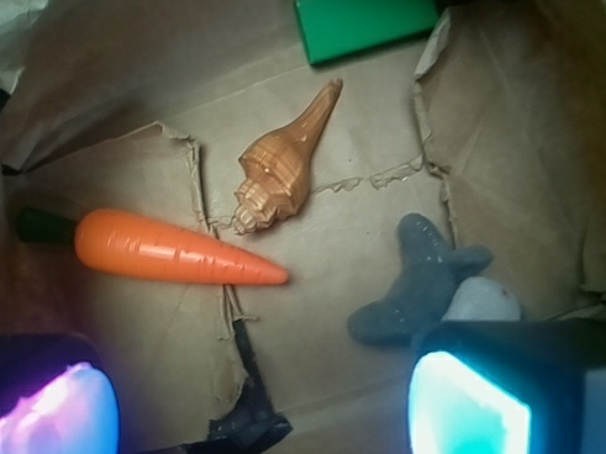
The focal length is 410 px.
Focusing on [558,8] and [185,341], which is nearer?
[558,8]

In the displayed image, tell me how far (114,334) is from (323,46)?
0.169 meters

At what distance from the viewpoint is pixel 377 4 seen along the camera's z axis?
0.599 feet

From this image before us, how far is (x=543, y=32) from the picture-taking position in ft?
0.592

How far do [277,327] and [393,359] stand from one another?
0.054 metres

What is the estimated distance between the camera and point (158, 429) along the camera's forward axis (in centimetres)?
18.6

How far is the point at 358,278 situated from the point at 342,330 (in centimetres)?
2.5

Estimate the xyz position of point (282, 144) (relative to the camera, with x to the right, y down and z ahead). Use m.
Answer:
(-0.008, -0.034, 0.171)

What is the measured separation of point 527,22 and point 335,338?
165 millimetres

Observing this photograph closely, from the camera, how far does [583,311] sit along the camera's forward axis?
0.188 meters

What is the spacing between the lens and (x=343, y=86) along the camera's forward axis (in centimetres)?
19.6

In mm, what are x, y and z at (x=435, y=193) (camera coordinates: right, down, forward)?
(60, -16, 194)

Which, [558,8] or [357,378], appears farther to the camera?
[357,378]

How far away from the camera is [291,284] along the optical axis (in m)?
0.190

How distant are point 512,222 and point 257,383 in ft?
0.452

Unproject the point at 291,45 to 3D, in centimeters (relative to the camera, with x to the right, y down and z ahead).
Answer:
(-0.5, -8.9, 19.6)

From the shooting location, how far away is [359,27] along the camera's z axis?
0.607 ft

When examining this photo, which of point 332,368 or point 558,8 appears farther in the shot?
point 332,368

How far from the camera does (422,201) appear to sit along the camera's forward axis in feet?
0.634

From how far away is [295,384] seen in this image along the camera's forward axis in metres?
0.189

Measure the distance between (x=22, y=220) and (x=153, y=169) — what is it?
6.8cm
